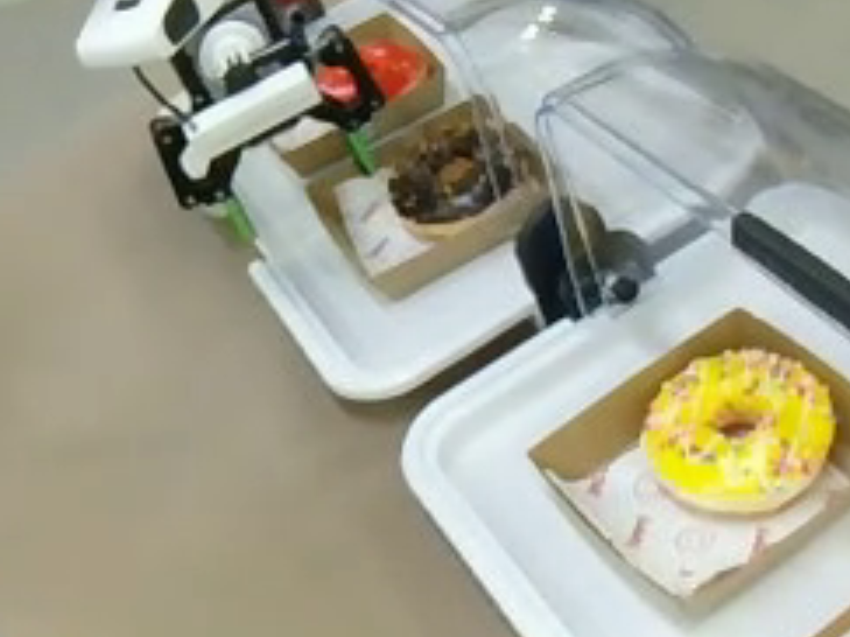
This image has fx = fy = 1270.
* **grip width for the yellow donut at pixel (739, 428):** 4 inches.
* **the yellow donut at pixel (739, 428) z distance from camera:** 24 inches.
